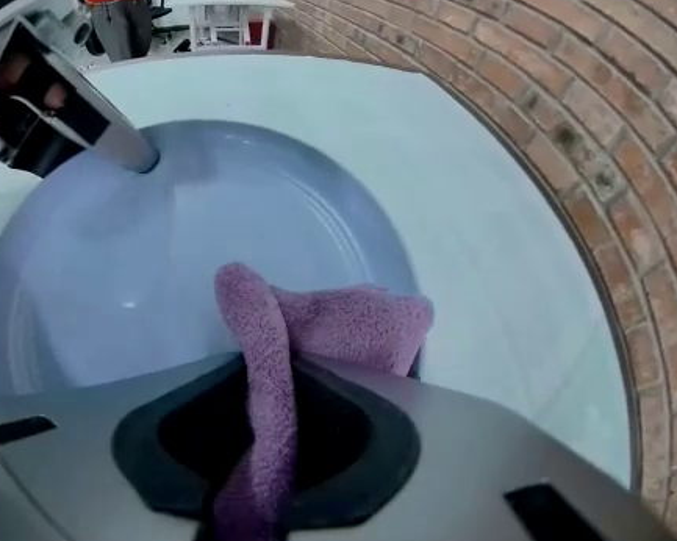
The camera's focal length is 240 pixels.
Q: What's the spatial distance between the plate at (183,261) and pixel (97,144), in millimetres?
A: 94
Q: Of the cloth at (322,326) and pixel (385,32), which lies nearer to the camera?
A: cloth at (322,326)
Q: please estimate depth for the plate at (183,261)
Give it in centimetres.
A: 12.1
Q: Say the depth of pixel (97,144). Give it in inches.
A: 3.1
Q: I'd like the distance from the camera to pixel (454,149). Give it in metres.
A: 0.294
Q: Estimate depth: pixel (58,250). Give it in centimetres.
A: 8.2
